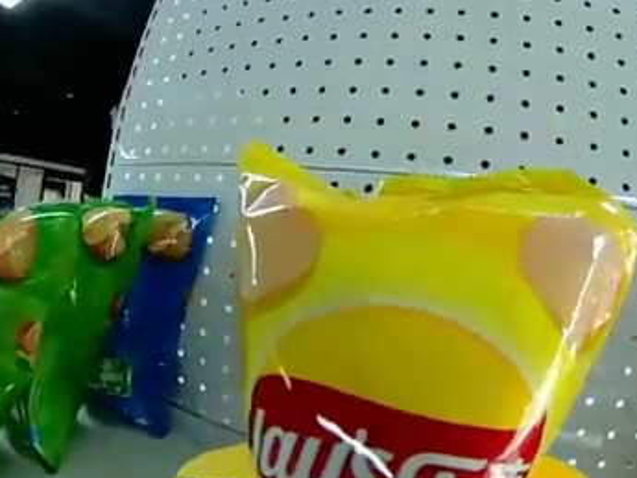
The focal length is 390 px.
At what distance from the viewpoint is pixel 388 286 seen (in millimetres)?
68

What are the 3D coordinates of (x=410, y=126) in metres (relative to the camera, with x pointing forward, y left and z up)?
(0.256, -0.062, 0.079)

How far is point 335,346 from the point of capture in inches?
2.62

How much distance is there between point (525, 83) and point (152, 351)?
1.097 feet

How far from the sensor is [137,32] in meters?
2.35

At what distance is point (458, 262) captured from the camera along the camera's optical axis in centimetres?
6.8

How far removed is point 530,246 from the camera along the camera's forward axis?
0.226ft

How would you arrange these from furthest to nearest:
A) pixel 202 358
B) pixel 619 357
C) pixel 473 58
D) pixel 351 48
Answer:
pixel 202 358 > pixel 351 48 > pixel 473 58 > pixel 619 357

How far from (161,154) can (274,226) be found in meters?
0.30

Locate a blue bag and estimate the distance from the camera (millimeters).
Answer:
(157, 309), 278 millimeters

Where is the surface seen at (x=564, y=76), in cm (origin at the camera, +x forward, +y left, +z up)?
(21.6, -16.5, 11.9)

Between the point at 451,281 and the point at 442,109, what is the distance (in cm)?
21.5

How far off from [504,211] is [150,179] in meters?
0.34

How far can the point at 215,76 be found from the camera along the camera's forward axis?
0.32 m

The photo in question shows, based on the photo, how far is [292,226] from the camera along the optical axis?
0.08m

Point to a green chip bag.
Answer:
[8,347]

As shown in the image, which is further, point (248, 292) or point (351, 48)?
point (351, 48)

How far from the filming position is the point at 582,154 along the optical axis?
8.26 inches
